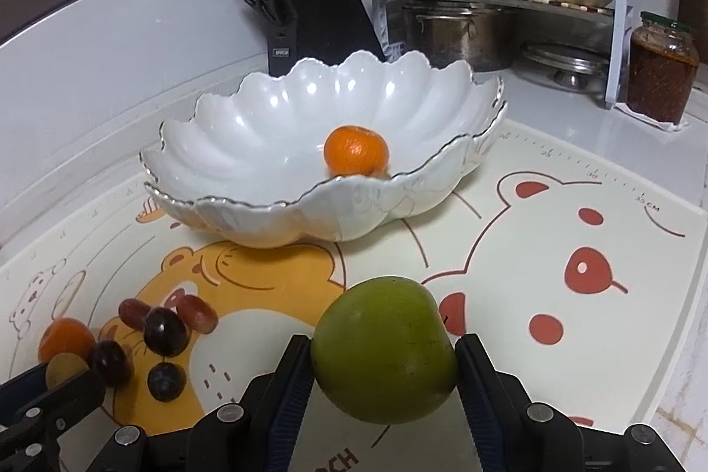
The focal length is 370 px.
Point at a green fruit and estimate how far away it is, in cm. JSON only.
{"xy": [383, 353], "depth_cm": 9.6}
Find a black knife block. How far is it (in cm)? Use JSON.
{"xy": [330, 25], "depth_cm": 42.6}
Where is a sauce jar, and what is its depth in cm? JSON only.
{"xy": [662, 62], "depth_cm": 30.8}
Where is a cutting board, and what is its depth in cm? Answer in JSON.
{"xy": [573, 265], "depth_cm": 20.4}
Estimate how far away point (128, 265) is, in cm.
24.1
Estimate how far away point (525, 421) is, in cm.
7.1
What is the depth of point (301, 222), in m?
0.177
